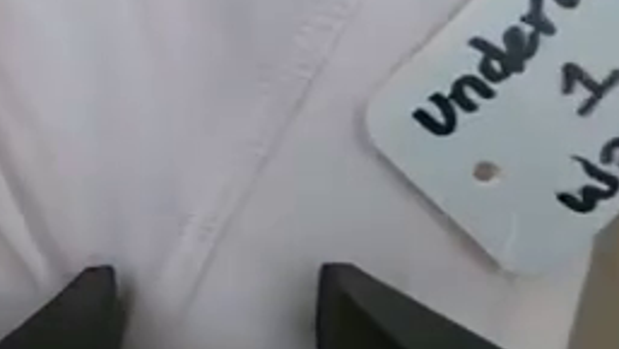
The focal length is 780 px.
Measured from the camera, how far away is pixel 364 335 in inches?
3.60

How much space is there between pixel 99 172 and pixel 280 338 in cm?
3.4

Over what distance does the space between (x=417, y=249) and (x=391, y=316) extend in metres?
0.02

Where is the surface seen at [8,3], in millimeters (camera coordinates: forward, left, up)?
(102, 41, 24)

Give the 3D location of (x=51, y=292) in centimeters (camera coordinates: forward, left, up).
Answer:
(10.2, 3.5, -1.6)

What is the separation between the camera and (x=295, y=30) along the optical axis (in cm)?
10.8

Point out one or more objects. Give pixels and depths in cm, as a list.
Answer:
- handwritten paper tag [586,39]: 11.2 cm

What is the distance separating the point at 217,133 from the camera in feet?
0.35

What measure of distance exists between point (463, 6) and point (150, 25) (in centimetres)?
4.1

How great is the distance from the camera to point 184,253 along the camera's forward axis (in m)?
0.11

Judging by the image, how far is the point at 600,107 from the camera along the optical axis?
0.11 meters

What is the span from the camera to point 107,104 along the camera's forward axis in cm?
10.4

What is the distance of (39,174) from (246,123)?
29mm

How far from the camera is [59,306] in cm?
8.8

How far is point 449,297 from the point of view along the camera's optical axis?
0.384 feet
